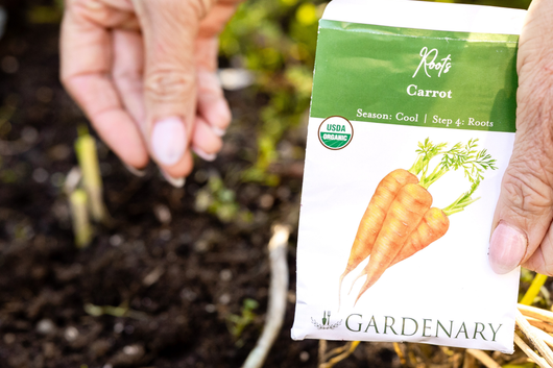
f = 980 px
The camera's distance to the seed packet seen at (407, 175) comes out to 35 centimetres.
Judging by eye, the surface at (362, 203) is 35 centimetres from the camera.
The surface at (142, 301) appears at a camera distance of 48 centimetres.
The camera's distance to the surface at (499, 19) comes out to 35 centimetres.
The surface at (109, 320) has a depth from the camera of 47 centimetres.
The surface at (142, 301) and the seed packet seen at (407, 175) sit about 19 centimetres from each other.
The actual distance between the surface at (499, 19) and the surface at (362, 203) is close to 8 centimetres.
